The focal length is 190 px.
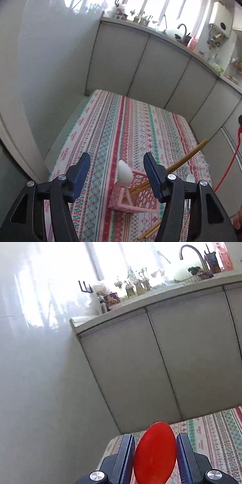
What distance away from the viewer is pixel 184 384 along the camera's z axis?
98.9cm

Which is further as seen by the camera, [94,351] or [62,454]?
[94,351]

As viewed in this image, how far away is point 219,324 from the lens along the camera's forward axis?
0.862 metres

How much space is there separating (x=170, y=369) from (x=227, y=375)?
312mm

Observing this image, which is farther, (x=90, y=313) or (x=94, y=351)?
(x=90, y=313)

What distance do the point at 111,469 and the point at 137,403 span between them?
3.402ft

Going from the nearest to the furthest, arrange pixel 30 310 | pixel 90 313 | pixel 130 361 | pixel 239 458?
pixel 239 458, pixel 30 310, pixel 130 361, pixel 90 313

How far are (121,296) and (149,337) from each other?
2.435 feet

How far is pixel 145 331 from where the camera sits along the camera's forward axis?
3.203 feet

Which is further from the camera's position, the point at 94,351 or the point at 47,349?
the point at 94,351

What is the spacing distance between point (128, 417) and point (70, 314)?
706 mm

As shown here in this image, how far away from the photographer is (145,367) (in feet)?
3.370

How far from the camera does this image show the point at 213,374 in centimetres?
93.0

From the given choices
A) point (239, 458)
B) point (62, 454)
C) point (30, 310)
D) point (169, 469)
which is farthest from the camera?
point (30, 310)

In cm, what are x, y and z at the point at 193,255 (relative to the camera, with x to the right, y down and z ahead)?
(46.0, -77.8, 114.2)

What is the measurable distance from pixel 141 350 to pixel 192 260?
2.546ft

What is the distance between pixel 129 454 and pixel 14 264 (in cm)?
93.7

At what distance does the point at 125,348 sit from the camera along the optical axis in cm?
103.1

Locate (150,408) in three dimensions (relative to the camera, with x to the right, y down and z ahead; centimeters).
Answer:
(16.6, 26.6, 108.4)

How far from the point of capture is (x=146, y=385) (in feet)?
3.455

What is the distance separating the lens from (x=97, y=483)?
70 mm

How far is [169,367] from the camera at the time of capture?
0.988m

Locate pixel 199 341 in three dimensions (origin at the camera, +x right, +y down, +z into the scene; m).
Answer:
(0.388, -0.115, 0.912)
